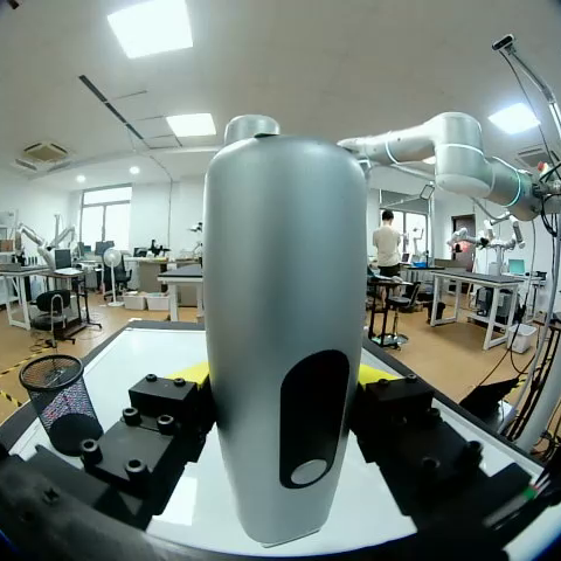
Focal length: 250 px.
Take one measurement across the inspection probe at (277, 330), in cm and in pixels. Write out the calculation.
True size: about 5.2 cm
Endpoints: (206, 330), (361, 330)
Size in pixels = 361 - 206 = 155 px
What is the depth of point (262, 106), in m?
2.421
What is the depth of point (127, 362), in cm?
38.6
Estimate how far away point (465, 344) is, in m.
2.178
